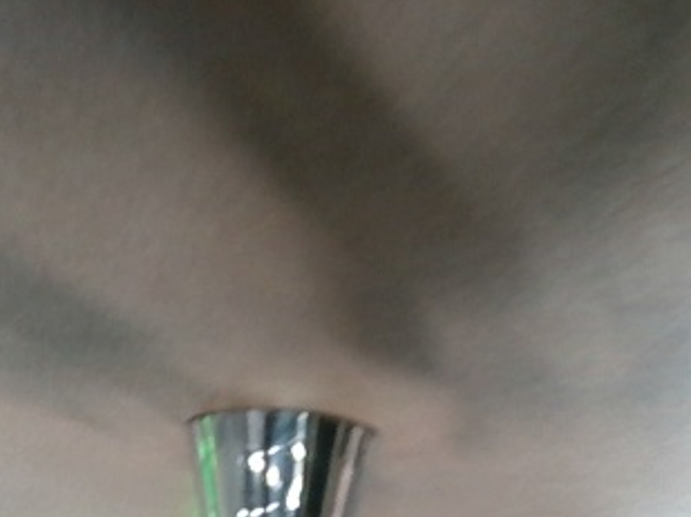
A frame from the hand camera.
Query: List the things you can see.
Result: Shiny tapered silver object, plain grey-brown surface, shadows
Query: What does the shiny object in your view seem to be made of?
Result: It looks like polished metal.
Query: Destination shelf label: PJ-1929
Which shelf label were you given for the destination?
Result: PJ-1929
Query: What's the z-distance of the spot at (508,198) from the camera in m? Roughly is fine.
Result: 0.09
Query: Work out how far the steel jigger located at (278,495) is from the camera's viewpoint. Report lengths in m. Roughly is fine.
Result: 0.16
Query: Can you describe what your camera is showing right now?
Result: A shiny, tapered silver object pokes up at the bottom of a blurry view, against a plain grey-brown surface crossed by soft dark shadows.
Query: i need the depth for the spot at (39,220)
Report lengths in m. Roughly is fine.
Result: 0.09
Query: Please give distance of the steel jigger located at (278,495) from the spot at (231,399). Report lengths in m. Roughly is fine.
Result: 0.02
